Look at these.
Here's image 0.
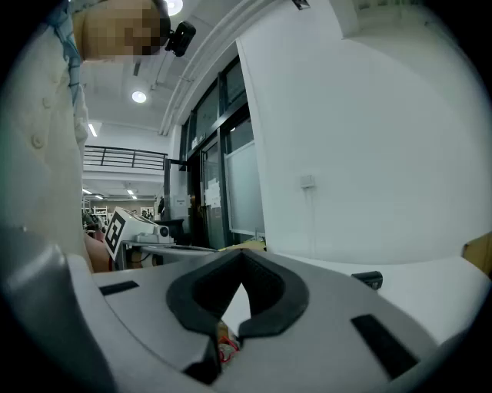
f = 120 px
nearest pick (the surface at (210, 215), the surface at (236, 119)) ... The surface at (236, 119)
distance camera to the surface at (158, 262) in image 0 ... 11 cm
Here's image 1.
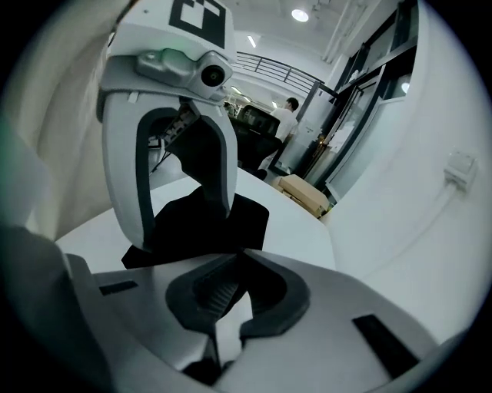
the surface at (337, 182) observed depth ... 115 cm
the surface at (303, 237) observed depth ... 38 cm
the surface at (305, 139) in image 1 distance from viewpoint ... 265 cm
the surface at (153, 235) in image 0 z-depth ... 15 cm
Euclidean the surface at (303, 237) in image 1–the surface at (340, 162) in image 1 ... 137 cm
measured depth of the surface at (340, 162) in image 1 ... 117 cm
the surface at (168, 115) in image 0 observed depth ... 374 cm
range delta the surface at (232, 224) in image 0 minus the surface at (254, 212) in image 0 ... 33 cm
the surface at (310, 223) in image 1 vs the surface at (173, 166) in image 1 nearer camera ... The surface at (310, 223) in image 1
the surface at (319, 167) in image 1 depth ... 174 cm
